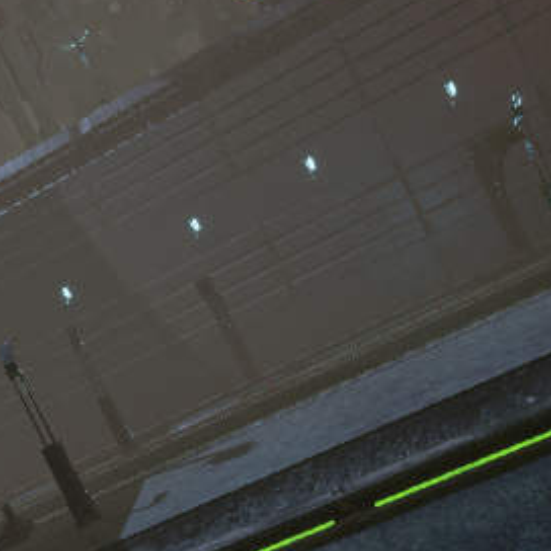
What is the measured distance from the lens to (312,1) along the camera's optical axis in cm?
3011

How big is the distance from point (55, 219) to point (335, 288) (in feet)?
42.1

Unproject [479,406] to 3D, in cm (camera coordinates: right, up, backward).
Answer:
(413, -286, -1472)

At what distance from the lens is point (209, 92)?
29.6 meters

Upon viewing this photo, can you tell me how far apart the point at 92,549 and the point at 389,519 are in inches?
276

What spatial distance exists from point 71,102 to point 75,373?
18.0 meters

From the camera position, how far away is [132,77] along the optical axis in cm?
4018

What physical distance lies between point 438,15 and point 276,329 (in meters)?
14.2

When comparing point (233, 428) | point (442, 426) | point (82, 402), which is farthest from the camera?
point (82, 402)

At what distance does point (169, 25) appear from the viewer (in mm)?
40202

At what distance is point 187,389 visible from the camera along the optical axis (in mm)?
29139

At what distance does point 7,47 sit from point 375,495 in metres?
29.9

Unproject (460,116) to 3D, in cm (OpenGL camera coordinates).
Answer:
(712, 624, -3002)

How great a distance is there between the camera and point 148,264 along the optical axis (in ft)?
95.4

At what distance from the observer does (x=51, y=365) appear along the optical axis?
28.5m

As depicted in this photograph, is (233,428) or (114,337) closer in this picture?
(233,428)

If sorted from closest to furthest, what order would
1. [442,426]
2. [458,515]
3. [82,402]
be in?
[458,515] → [442,426] → [82,402]

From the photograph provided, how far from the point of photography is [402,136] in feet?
98.0

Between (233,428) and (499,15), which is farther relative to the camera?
(499,15)

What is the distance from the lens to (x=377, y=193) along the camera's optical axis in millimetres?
29570

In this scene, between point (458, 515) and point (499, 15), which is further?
point (499, 15)

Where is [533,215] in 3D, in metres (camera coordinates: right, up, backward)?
(10.13, 2.16, -30.20)

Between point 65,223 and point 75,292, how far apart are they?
317 centimetres
